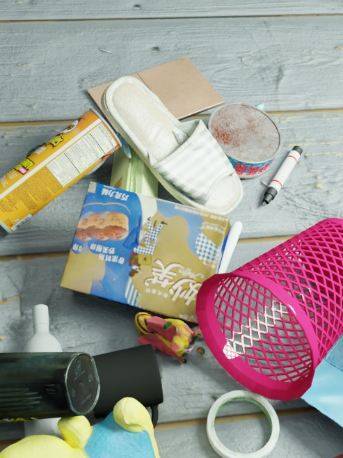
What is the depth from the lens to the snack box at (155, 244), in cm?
90.2
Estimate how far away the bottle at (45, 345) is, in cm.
83.0
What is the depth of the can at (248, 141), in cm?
108.3
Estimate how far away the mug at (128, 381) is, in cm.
81.8
